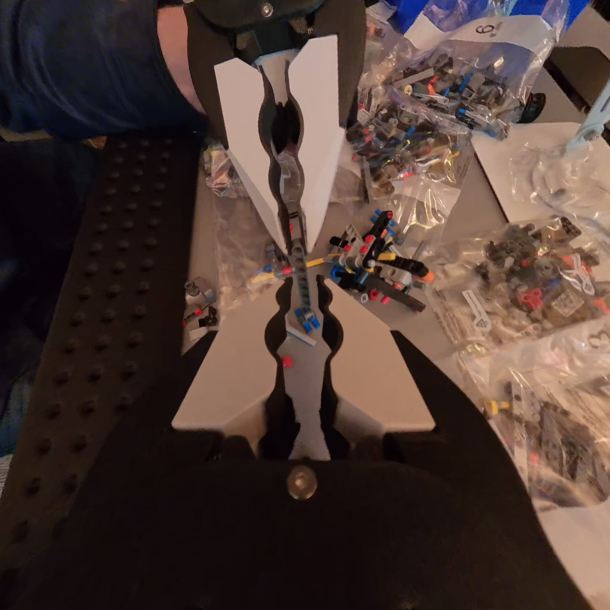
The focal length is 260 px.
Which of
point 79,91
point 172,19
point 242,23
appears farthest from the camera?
point 79,91

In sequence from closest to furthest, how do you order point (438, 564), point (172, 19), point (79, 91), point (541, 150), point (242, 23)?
point (438, 564) < point (242, 23) < point (172, 19) < point (79, 91) < point (541, 150)

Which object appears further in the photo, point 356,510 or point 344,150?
point 344,150

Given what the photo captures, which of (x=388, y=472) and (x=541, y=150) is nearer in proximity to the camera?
(x=388, y=472)

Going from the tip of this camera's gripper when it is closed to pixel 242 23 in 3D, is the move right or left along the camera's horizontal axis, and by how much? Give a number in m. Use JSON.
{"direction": "left", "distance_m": 0.031}

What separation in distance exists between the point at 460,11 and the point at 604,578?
602mm

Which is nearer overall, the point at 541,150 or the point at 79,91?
the point at 79,91

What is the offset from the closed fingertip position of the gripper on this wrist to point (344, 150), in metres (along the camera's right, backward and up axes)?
(0.044, -0.140, 0.162)

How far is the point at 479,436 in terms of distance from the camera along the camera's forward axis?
0.062 m

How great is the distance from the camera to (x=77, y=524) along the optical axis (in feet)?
0.154

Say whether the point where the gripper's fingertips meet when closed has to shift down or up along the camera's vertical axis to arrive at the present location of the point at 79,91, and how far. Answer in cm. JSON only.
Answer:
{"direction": "up", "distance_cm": 18.5}

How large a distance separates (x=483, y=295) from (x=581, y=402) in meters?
0.101

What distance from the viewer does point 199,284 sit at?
8.62 inches

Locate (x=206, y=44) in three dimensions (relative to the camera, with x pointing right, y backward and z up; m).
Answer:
(-0.052, -0.133, 0.136)

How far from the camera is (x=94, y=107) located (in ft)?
0.813

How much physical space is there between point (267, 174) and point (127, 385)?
16.8 cm

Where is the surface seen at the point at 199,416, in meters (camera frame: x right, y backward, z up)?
(-0.027, -0.065, -0.028)

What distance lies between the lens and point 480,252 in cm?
24.8

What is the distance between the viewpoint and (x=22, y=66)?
0.771ft

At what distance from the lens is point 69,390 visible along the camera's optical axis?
0.177 m

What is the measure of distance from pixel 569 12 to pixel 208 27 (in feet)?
1.985

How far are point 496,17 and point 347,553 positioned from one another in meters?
0.528

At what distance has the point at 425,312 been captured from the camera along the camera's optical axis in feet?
0.744

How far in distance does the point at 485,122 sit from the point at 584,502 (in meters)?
0.374

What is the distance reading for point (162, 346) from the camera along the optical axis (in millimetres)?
192

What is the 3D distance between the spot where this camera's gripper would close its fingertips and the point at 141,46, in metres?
0.247

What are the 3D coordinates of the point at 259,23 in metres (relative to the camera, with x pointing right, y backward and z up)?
(-0.023, -0.126, 0.138)
